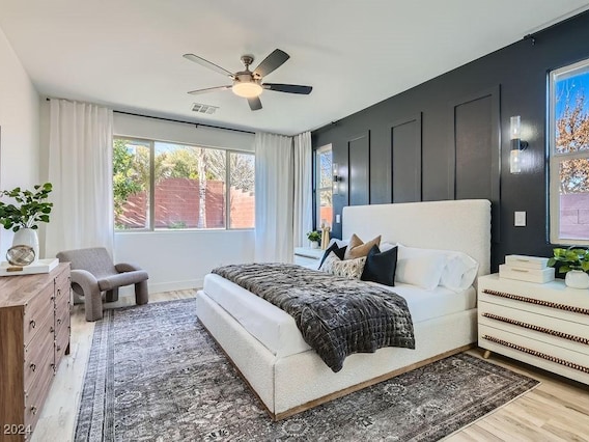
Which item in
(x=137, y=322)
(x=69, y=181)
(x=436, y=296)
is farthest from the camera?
(x=69, y=181)

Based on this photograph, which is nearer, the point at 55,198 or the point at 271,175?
the point at 55,198

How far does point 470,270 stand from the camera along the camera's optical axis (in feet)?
9.93

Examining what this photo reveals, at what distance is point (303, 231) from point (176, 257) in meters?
2.26

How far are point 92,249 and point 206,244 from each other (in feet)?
5.58

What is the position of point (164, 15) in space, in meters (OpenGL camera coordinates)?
(-1.02, 1.63, -2.53)

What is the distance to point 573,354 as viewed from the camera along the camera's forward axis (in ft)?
7.03

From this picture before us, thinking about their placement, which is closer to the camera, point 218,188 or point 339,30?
point 339,30

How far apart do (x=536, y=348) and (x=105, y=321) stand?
4.34 m

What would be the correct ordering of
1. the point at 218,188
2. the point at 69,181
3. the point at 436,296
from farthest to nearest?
1. the point at 218,188
2. the point at 69,181
3. the point at 436,296

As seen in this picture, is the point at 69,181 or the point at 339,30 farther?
the point at 69,181

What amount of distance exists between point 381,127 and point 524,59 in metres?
1.80

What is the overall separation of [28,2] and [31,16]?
0.19 m

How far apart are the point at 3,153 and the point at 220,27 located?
2244 millimetres

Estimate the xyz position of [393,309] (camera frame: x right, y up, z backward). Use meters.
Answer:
(0.74, -0.66, -2.33)

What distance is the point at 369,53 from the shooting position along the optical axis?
121 inches

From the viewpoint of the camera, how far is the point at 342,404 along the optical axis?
6.82 ft

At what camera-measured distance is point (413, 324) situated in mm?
2504

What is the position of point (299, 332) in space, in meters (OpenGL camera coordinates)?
(0.03, -0.72, -2.04)

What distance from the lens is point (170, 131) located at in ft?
17.2

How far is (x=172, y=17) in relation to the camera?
101 inches

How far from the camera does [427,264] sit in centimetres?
297

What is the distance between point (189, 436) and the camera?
180 centimetres
